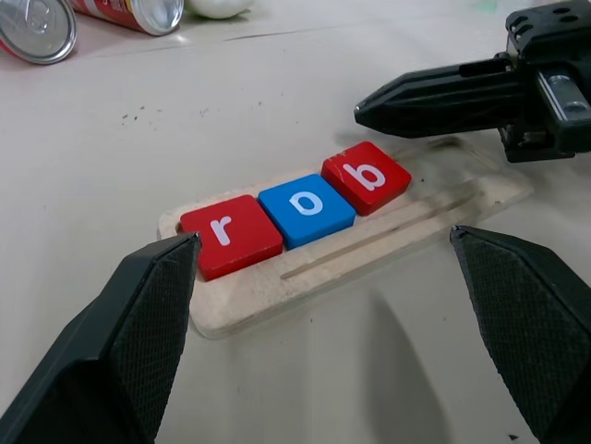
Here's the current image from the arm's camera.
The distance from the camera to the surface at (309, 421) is 4.1 in.
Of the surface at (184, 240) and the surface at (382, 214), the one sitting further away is the surface at (382, 214).
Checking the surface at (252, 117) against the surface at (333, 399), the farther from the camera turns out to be the surface at (252, 117).
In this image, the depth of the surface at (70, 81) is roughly 9.2 in.
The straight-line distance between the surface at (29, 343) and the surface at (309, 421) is 3.5 in.
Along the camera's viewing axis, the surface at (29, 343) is 4.4 in out.
